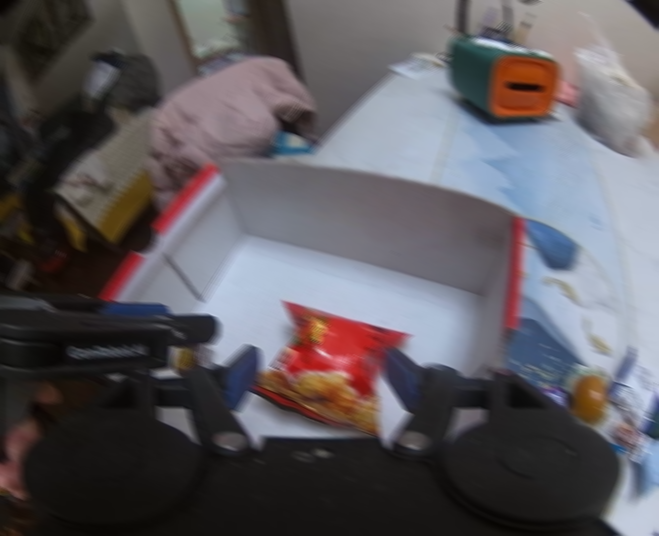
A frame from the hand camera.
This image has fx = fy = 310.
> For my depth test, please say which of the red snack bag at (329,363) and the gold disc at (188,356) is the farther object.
The more distant is the gold disc.
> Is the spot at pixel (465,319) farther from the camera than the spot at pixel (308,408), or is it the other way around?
The spot at pixel (465,319) is the farther one.
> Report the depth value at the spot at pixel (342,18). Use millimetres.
About 771 millimeters from the camera.
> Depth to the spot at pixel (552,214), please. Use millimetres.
Approximately 314 millimeters.
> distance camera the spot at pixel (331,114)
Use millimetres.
Maybe 1154 millimeters.
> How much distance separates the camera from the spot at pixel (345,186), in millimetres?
244 millimeters, roughly.
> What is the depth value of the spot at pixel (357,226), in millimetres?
I'd say 273 millimeters.
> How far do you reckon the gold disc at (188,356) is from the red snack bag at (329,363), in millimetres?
Just about 135 millimeters.
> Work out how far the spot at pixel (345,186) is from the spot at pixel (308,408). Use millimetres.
175 millimeters
